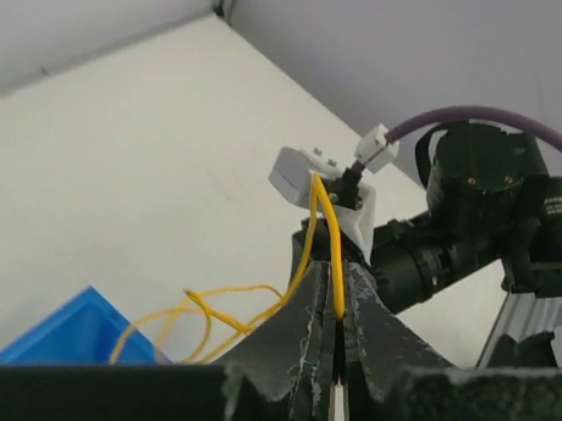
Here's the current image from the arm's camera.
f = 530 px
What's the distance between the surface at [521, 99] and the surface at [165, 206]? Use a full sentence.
distance from the surface at [521, 99] to the surface at [165, 206] is roughly 0.546 m
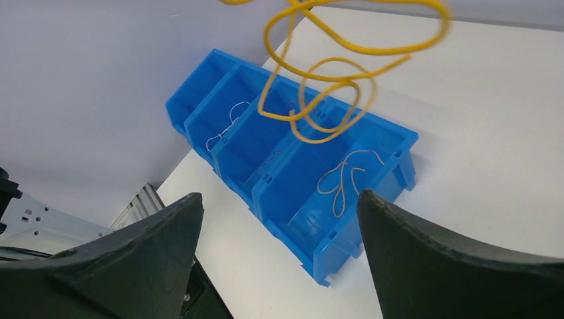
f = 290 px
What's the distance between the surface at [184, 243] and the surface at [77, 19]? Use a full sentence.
distance from the surface at [184, 243] to the surface at [77, 19] is roughly 0.684 m
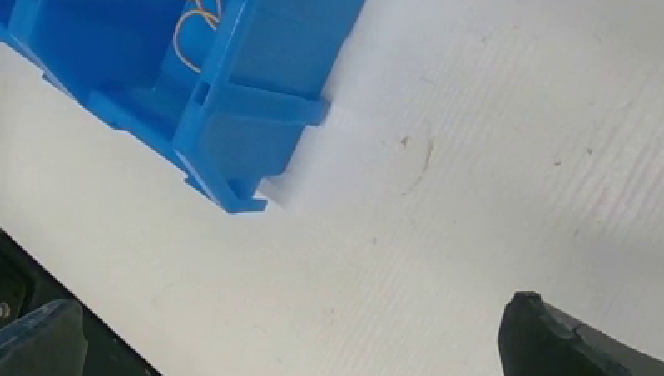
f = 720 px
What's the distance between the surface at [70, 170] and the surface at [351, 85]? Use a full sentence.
distance from the surface at [70, 170] to the surface at [351, 85] is roughly 0.258 m
